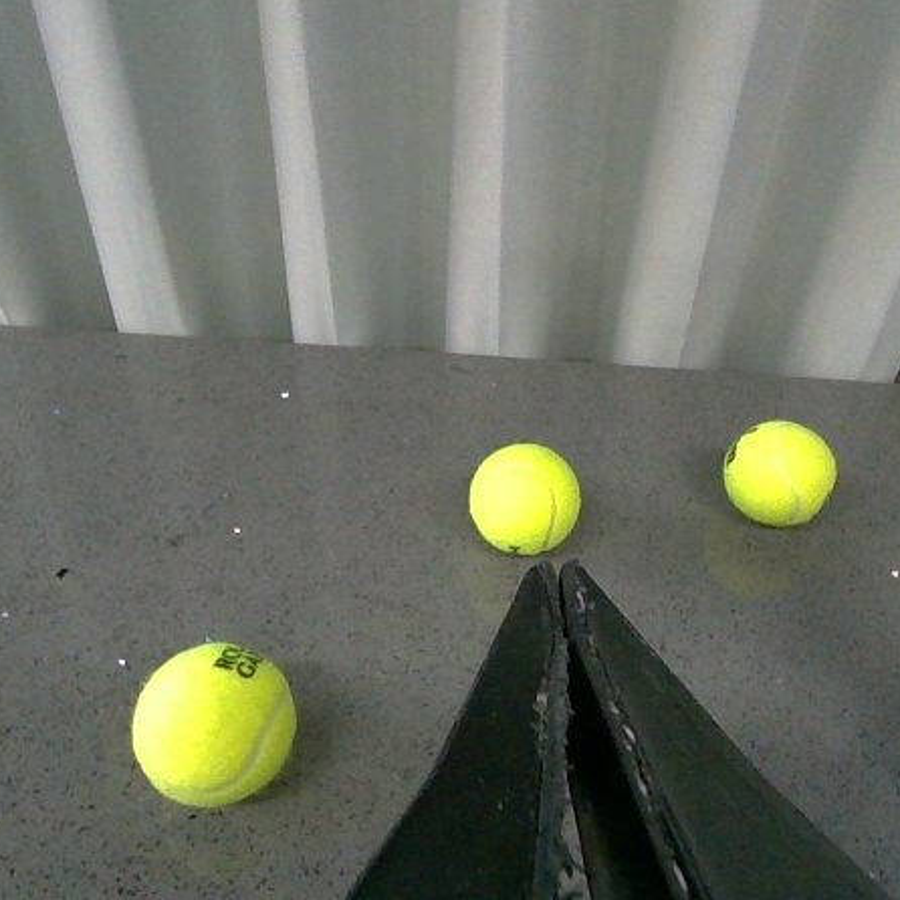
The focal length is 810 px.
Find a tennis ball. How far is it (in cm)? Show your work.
Location: (214, 723)
Endpoints: (179, 655), (249, 794)
Span in the image = √((249 − 179)² + (794 − 655)²) = 156 px
Real span ≈ 6.5 cm
Distance = focal length × real span / span in the image = 810 × 6.5 / 156 = 33.8 cm
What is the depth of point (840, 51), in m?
0.566
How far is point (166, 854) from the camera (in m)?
0.335
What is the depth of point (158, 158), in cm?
62.7
